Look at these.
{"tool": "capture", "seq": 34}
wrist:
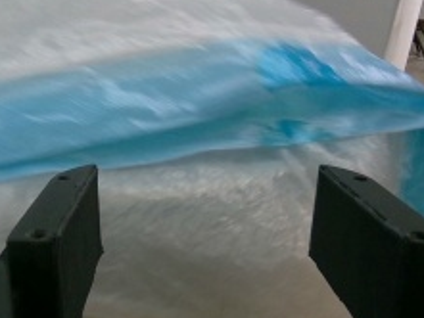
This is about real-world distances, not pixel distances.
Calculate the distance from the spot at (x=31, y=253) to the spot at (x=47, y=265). About 0.003 m, straight-line.
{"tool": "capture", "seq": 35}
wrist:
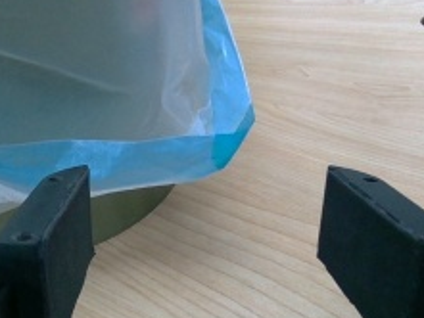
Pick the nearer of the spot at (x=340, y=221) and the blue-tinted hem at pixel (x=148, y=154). The spot at (x=340, y=221) is nearer the lens.
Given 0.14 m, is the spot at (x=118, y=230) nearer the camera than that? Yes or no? no
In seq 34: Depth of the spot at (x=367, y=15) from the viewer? Around 1.689 m.
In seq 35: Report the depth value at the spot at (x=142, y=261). I'd estimate 0.210 m.
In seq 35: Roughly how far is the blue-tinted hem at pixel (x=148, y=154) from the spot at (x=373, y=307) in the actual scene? Looks like 0.108 m.
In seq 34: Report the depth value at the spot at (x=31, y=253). About 0.068 m from the camera.
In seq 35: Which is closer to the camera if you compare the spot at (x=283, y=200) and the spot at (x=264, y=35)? Closer: the spot at (x=283, y=200)
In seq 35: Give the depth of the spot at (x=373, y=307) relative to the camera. 0.088 m.
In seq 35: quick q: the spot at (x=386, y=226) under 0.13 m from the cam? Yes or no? yes
